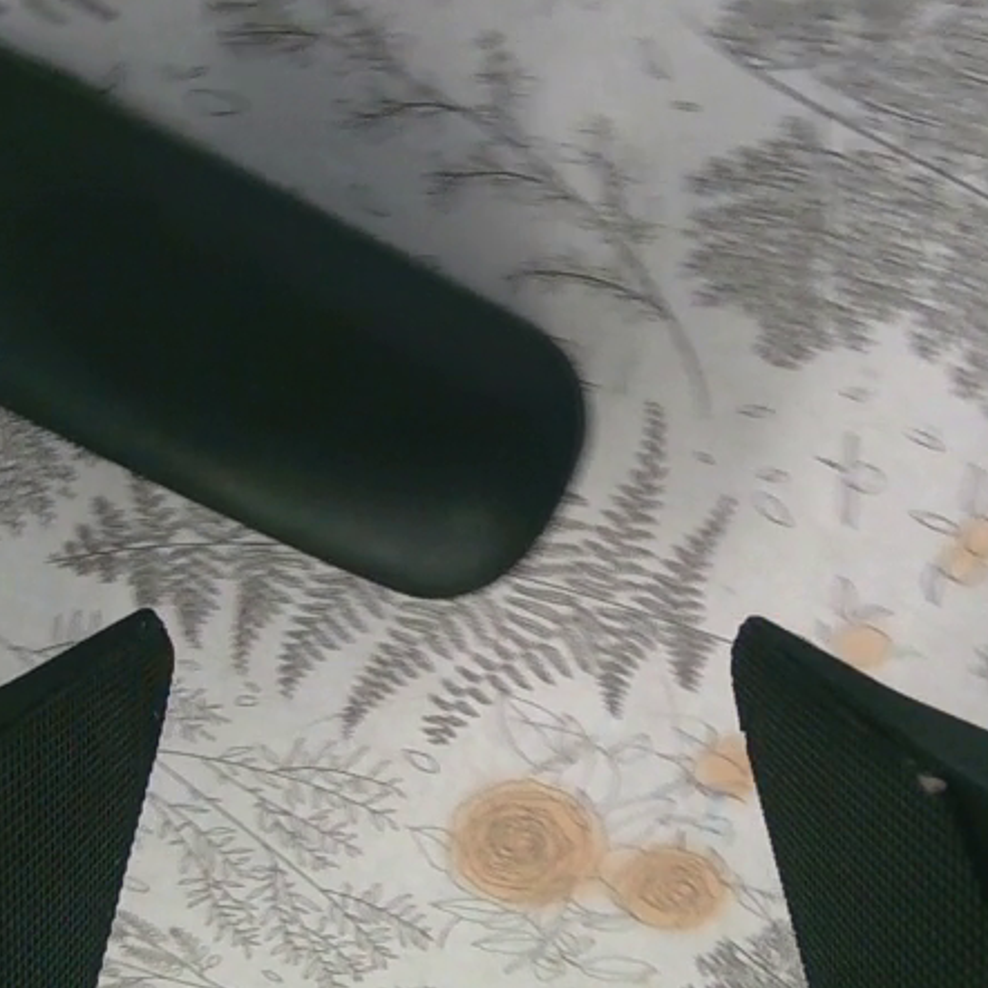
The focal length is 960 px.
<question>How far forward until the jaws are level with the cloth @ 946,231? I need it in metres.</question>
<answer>0.088 metres.</answer>
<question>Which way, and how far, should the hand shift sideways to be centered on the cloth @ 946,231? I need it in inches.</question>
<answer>3.9 inches right.</answer>
